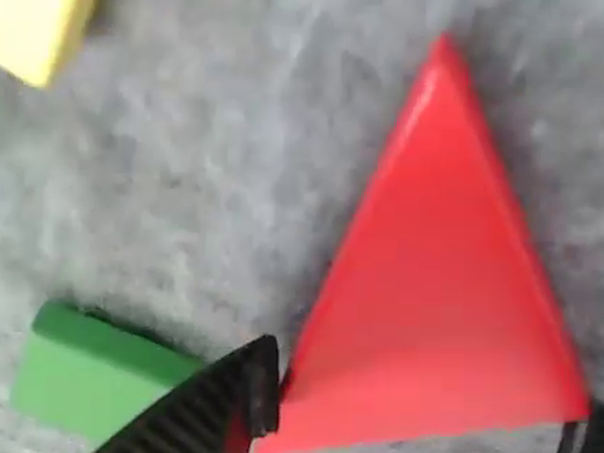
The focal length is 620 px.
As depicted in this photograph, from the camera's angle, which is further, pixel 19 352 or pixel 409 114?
pixel 19 352

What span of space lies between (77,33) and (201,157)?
2.2 centimetres

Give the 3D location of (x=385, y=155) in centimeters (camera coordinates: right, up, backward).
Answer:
(1.0, 0.9, -7.7)

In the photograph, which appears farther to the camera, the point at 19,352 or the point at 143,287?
the point at 19,352

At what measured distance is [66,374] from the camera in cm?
12.3

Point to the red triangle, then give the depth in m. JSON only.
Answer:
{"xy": [439, 288], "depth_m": 0.087}

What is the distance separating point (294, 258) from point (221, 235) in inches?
0.48

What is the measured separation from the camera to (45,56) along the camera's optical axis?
0.076 meters

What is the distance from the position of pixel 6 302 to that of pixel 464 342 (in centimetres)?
9.2

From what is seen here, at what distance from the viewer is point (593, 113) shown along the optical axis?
0.071 metres

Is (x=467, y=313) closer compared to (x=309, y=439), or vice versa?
(x=467, y=313)

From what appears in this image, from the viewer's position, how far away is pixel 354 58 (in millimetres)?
74

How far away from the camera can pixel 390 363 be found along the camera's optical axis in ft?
0.329

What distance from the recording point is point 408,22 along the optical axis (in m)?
0.070

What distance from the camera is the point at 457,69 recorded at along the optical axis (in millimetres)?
68

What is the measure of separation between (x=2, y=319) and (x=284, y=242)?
0.239ft

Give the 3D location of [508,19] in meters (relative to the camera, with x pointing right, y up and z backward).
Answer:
(0.022, 0.022, -0.067)

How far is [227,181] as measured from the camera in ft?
0.301
